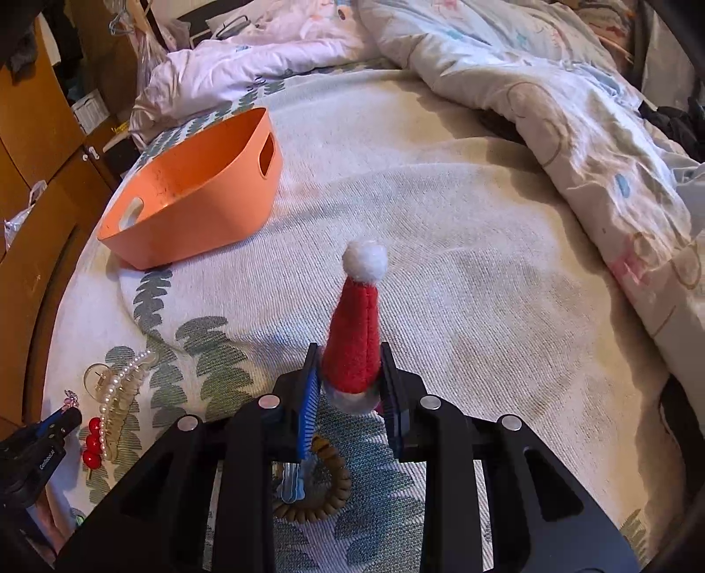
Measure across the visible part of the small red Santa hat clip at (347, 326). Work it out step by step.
Actual size ≈ 1.6 cm
Edges: (330, 325), (378, 328)
Size in pixels = sqrt((378 - 330)^2 + (328 - 325)^2) = 48 px
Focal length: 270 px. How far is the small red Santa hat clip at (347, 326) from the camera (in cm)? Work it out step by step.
Depth = focal length * actual size / size in pixels = 270 * 1.6 / 48 = 9.0 cm
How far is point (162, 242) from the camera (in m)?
0.191
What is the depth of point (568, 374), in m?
0.118
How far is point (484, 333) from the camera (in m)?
0.146
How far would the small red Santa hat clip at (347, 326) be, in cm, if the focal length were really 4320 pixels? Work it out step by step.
Depth = focal length * actual size / size in pixels = 4320 * 1.6 / 48 = 144.0 cm
